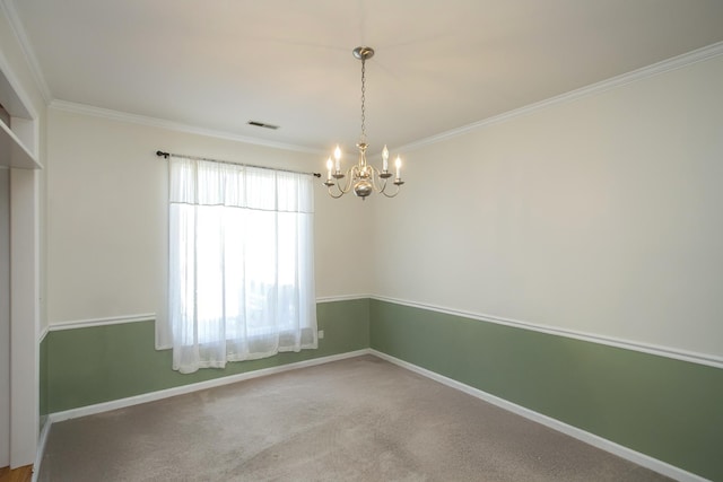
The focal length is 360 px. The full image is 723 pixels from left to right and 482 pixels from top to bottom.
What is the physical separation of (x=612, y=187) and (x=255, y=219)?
3.29m

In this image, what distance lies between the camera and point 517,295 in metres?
3.24

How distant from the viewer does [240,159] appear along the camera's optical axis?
3980mm

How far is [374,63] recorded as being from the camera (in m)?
2.38

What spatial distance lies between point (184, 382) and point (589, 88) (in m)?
4.40

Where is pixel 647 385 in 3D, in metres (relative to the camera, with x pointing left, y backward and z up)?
(-1.94, -2.47, -0.98)

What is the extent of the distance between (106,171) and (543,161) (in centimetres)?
383

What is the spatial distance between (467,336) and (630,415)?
55.7 inches

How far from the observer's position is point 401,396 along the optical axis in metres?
3.54

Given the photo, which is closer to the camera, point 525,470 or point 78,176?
point 525,470

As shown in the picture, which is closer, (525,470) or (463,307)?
(525,470)

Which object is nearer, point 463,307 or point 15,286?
point 15,286

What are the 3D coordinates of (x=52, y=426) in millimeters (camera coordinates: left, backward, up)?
(2496, -2938, -1496)

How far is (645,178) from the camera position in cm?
248

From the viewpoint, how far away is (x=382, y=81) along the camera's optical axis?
8.68 feet

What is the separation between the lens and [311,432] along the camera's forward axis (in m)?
2.86

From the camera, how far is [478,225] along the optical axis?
11.7 feet

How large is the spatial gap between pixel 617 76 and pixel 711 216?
112 cm

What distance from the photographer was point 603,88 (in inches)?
105

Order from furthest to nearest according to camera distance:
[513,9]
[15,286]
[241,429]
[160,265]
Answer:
[160,265], [241,429], [15,286], [513,9]

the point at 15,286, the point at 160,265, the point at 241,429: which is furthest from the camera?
the point at 160,265

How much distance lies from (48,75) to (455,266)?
3.71 m

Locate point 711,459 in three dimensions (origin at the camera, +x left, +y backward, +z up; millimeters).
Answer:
(-2105, -2189, -1319)
